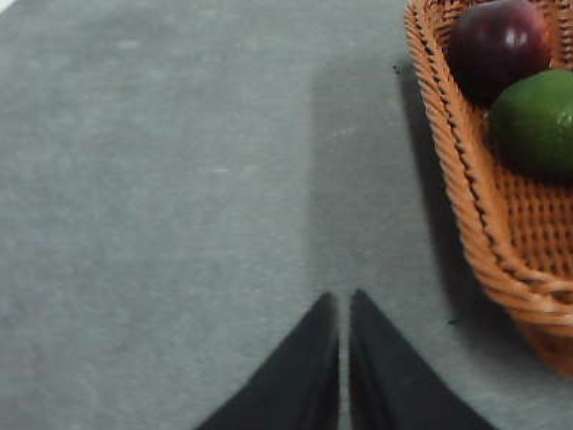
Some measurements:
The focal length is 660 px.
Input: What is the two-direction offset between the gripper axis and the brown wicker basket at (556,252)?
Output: Move the gripper 3.7 in right and 3.0 in down.
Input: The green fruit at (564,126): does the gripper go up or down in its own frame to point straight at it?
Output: To aim directly at the green fruit at (564,126), the end effector must shift, in its own frame, down.
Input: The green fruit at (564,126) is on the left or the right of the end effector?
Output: Right, judging by the image.
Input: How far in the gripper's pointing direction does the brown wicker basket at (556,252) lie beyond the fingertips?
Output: Looks like 6.2 in.
